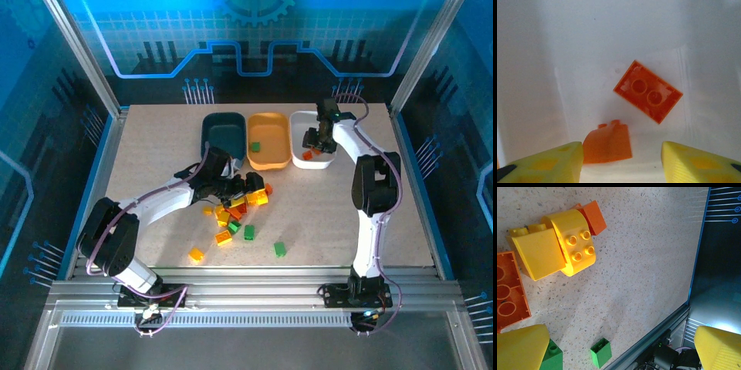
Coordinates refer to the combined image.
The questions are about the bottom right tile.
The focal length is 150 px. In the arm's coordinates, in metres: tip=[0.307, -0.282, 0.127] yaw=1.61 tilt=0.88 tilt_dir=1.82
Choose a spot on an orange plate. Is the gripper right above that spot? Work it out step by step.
Orange plate: at (508, 290)
Where the gripper would land: (542, 288)
Offset right in the image: about -0.034 m
Offset up in the image: about 0.014 m
Image right, in the arm's axes = (cos(yaw), sin(yaw)) = (cos(1.61), sin(1.61)) = (-0.039, 0.999)
Image up, in the arm's axes = (-sin(yaw), cos(yaw)) = (-0.999, -0.039)
Move = offset right * image right + offset up * image up = -0.034 * (-0.039, 0.999) + 0.014 * (-0.999, -0.039) = (-0.013, -0.035) m
Goal = tip + move = (0.307, -0.282) + (-0.013, -0.035) = (0.294, -0.317) m
Distance to move = sqrt((-0.013)^2 + (-0.035)^2) = 0.037 m
Lined up (within 0.02 m)? 0.037 >= 0.02, so no
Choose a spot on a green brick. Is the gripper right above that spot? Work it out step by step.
Green brick: at (600, 352)
Where the gripper would land: (542, 288)
Offset right in the image: about 0.066 m
Offset up in the image: about -0.129 m
Image right, in the arm's axes = (cos(yaw), sin(yaw)) = (cos(1.61), sin(1.61)) = (-0.039, 0.999)
Image up, in the arm's axes = (-sin(yaw), cos(yaw)) = (-0.999, -0.039)
Move = offset right * image right + offset up * image up = 0.066 * (-0.039, 0.999) + (-0.129) * (-0.999, -0.039) = (0.126, 0.071) m
Goal = tip + move = (0.307, -0.282) + (0.126, 0.071) = (0.433, -0.211) m
Distance to move = sqrt(0.126^2 + 0.071^2) = 0.145 m
Lined up (within 0.02 m)? 0.145 >= 0.02, so no
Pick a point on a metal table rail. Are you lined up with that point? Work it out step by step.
Metal table rail: at (657, 331)
Where the gripper would land: (542, 288)
Offset right in the image: about 0.299 m
Offset up in the image: about -0.231 m
Image right, in the arm's axes = (cos(yaw), sin(yaw)) = (cos(1.61), sin(1.61)) = (-0.039, 0.999)
Image up, in the arm's axes = (-sin(yaw), cos(yaw)) = (-0.999, -0.039)
Move = offset right * image right + offset up * image up = 0.299 * (-0.039, 0.999) + (-0.231) * (-0.999, -0.039) = (0.219, 0.308) m
Goal = tip + move = (0.307, -0.282) + (0.219, 0.308) = (0.526, 0.026) m
Distance to move = sqrt(0.219^2 + 0.308^2) = 0.378 m
Lined up (within 0.02 m)? 0.378 >= 0.02, so no
